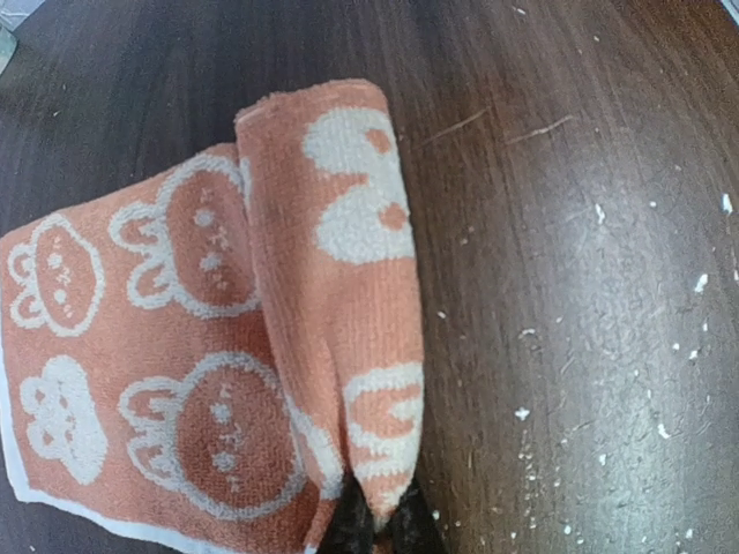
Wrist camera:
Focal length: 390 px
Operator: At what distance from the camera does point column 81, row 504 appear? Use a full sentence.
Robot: Point column 81, row 504 appears at a camera distance of 11.0 cm.
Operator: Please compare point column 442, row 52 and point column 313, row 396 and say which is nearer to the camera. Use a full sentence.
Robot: Comparing point column 442, row 52 with point column 313, row 396, the nearer to the camera is point column 313, row 396.
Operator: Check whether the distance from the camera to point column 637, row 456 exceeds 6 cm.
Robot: yes
